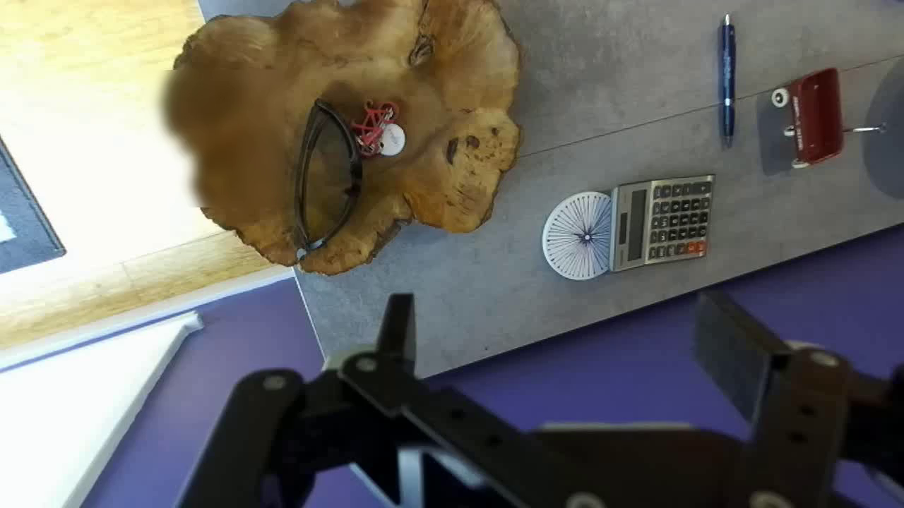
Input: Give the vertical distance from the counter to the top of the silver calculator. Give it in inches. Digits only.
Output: 0.8
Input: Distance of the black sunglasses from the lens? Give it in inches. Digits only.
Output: 18.6
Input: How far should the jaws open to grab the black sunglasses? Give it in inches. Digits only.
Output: 2.4
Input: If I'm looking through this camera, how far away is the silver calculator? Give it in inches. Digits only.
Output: 23.3
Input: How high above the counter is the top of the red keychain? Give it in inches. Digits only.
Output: 0.8
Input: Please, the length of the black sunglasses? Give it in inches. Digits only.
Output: 5.0
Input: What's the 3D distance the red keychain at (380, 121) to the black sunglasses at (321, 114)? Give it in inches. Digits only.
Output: 2.1
